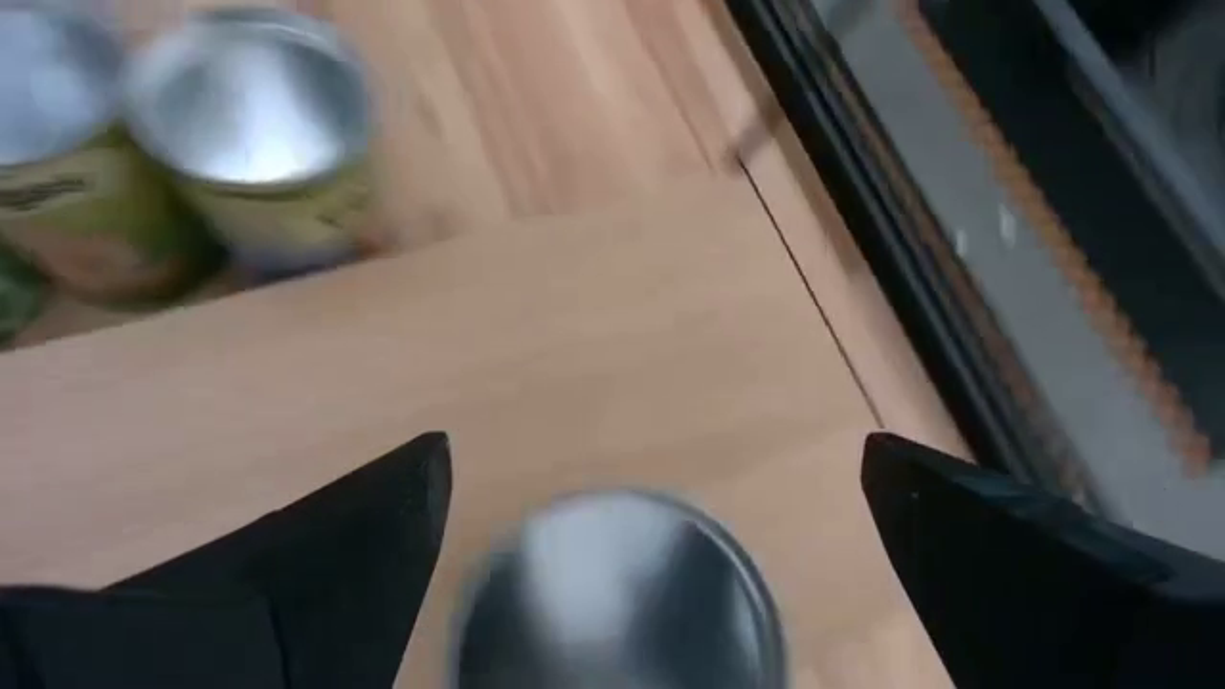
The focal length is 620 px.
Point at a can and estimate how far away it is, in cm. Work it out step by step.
Position in the image: (244, 88)
Endpoints: (192, 202), (358, 61)
Apparent span = √((358 − 192)² + (202 − 61)²) = 218 px
Real span ≈ 6.9 cm
Depth = focal length × real span / apparent span = 620 × 6.9 / 218 = 19.6 cm
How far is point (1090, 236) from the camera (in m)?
1.63
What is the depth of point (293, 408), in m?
0.21
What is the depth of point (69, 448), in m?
0.19
